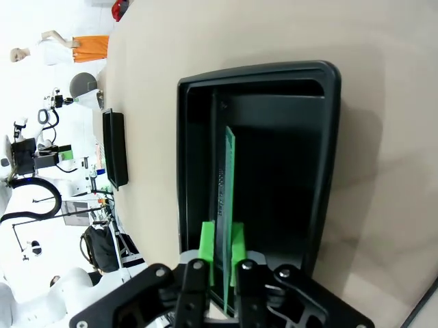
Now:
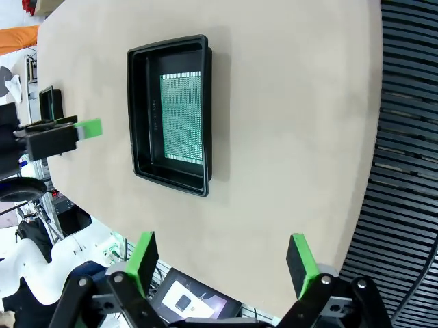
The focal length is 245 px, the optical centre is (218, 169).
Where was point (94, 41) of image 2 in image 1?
[153, 59]
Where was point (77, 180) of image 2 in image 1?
[135, 221]
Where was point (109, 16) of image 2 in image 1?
[169, 25]
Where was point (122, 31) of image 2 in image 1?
[183, 47]
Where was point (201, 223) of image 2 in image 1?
out of view
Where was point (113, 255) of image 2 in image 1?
hidden
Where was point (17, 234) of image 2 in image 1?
[83, 237]
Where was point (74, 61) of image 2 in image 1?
[134, 83]
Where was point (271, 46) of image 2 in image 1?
out of view
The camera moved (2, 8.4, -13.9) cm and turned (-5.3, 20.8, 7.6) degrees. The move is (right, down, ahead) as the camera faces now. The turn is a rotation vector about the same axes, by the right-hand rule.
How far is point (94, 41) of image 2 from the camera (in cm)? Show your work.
Match in image 1: (153, 59)
Lens distortion: too large to triangulate
Depth by eye ≈ 38.9 cm
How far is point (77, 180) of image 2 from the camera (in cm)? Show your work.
Match in image 1: (135, 221)
Lens distortion: too large to triangulate
Depth by eye ≈ 59.8 cm
